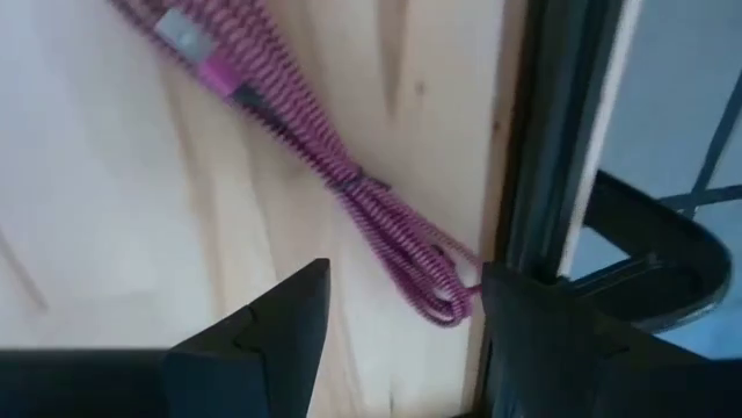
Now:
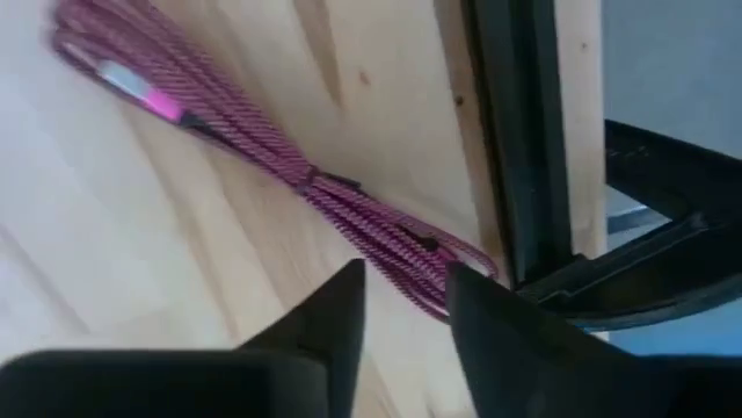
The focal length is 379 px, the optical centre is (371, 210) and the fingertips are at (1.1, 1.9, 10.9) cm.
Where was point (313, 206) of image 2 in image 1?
[343, 203]
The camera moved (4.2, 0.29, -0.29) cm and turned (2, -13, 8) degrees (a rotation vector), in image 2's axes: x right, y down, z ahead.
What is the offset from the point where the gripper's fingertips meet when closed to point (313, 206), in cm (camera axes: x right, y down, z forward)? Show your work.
In image 1: (343, 203)
Lens distortion: small
Without the rotation = (343, 203) rotated by (-2, 13, -8) degrees = (429, 214)
Parallax in x = 429 - 313 = 116 px
Pixels from centre = 429 - 371 = 58 px
Depth = (focal length · move right - pixels from centre · move ahead) / parallax = (379 · 4.2 - 58 · (-0.29)) / 116 = (1591.8 - (-16.82)) / 116 = 1608.62 / 116 = 13.9 cm
Right of the camera = (x - centre x) · depth / focal length = (313 - 371) · 13.9 / 379 = -2.1 cm
Down from the camera = (y - centre y) · depth / focal length = (206 - 210) · 13.9 / 379 = -0.1 cm
Offset = (right, down, depth) - fingertips = (-2.1, -0.1, 13.9) - (1.1, 1.9, 10.9) = (-3.2, -2.0, 3.0) cm
Would the fingertips close on that exact spot? no
